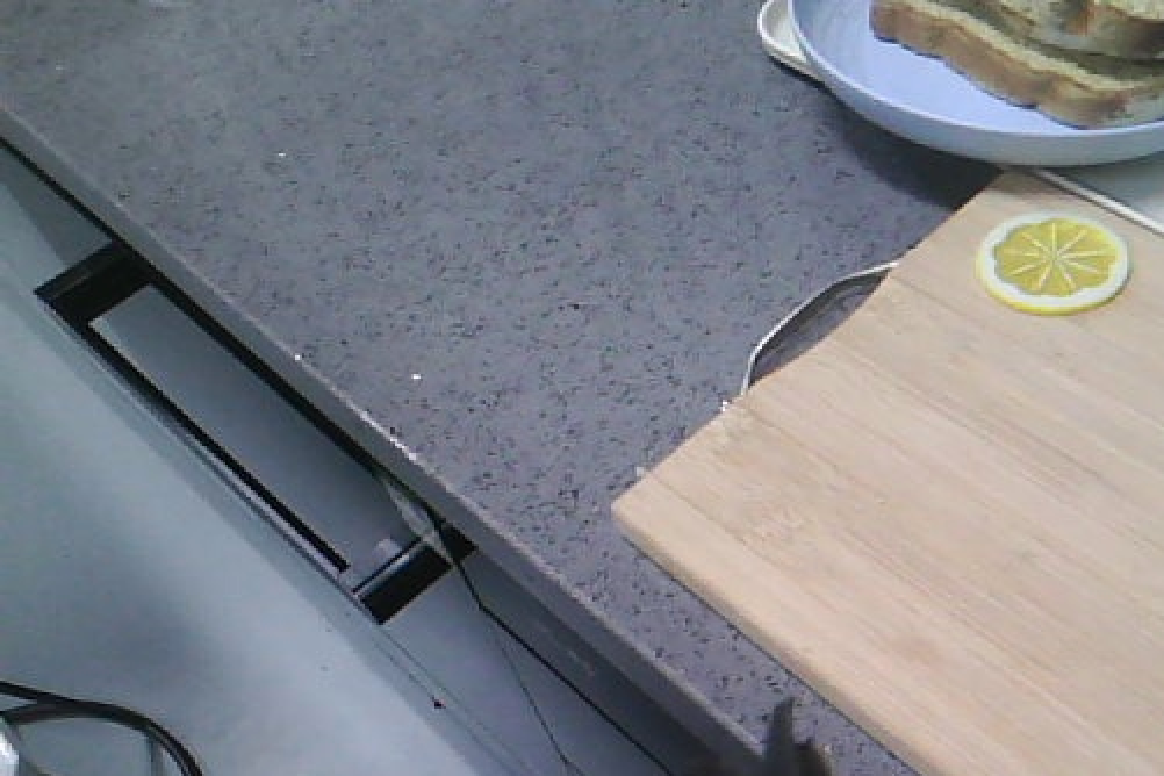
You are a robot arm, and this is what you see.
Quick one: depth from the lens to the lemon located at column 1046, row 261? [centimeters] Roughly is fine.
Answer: Around 45 centimeters.
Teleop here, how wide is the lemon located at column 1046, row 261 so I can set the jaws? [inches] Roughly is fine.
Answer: That'd be about 2 inches.
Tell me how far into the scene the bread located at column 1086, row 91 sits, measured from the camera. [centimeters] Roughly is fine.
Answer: Approximately 48 centimeters.
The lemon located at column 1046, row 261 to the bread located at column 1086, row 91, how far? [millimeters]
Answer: About 87 millimeters.
